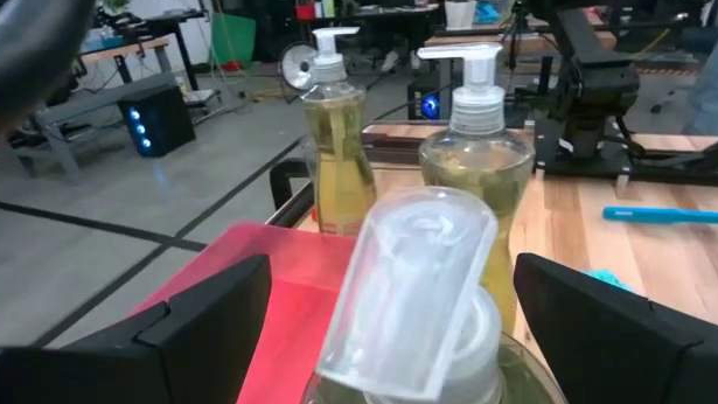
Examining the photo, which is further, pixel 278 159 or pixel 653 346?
pixel 278 159

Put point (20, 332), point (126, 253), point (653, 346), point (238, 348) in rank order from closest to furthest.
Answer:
1. point (653, 346)
2. point (238, 348)
3. point (20, 332)
4. point (126, 253)

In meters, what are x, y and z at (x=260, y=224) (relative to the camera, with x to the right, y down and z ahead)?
(-0.104, 0.024, 0.402)

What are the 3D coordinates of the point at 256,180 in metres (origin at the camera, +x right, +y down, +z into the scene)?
(-0.700, -0.146, 2.584)

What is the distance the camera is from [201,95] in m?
3.996

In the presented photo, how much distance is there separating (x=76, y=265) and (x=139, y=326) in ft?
7.932

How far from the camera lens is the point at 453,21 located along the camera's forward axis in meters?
1.830

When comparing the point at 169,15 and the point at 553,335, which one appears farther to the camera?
the point at 169,15

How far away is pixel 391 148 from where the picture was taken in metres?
0.681

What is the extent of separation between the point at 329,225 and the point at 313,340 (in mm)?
120

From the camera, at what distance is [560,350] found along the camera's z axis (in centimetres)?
8.6

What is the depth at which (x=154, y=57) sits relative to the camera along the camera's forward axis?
3690 millimetres

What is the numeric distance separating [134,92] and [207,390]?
365.1 centimetres

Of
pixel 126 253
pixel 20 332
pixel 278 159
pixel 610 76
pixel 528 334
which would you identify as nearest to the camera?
pixel 528 334

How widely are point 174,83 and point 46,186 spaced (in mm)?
1279

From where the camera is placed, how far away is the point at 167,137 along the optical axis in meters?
3.207

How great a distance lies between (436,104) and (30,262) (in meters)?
2.446

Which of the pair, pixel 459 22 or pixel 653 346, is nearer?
pixel 653 346

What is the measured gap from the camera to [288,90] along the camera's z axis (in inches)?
164.74

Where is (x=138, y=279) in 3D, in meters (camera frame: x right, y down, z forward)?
(-1.058, 0.373, 1.799)

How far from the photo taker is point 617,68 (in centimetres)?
48.6

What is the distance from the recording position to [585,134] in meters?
0.527

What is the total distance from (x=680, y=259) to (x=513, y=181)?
316 mm
